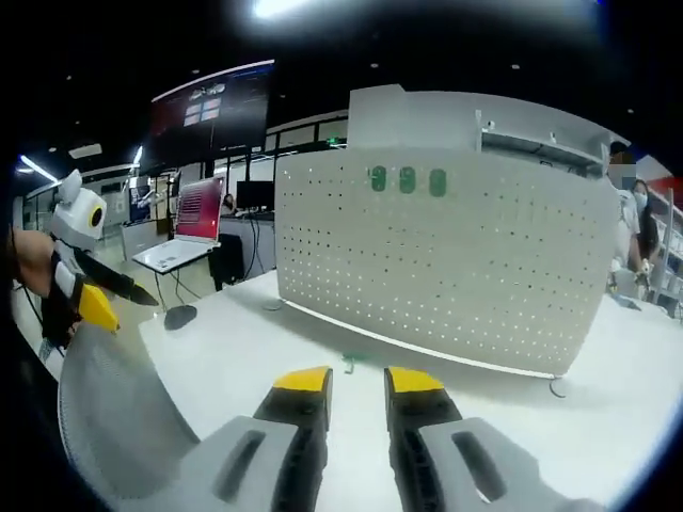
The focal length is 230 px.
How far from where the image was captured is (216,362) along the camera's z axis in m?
0.332

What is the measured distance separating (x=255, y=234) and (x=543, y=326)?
8.684 ft

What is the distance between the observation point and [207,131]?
1.791 feet

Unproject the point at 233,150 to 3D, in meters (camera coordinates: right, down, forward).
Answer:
(-0.390, -0.354, 0.582)

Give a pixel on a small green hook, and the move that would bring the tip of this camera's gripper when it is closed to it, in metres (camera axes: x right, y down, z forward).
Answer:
[352,363], offset (-0.016, 0.129, 0.252)

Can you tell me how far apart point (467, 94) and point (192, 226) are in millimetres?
3141

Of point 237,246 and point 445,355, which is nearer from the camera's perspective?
point 445,355

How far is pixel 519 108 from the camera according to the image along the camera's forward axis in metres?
1.725

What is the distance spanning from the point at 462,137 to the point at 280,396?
2.967 m

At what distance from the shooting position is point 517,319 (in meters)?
0.304

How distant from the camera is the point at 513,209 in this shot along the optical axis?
273 mm

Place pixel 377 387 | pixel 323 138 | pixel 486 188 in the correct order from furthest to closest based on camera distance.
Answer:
pixel 323 138, pixel 377 387, pixel 486 188

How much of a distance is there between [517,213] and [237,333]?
1.879 feet

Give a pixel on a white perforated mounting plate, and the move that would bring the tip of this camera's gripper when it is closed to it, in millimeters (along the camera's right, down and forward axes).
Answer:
(448,256), offset (141, -64, 217)

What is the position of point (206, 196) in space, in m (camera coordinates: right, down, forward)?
(-0.554, -0.242, 0.684)

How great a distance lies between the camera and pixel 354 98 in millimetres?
2631

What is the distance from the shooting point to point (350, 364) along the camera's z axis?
0.376 m

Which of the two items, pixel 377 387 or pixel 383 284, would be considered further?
pixel 383 284

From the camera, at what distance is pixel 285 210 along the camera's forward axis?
49.9 cm
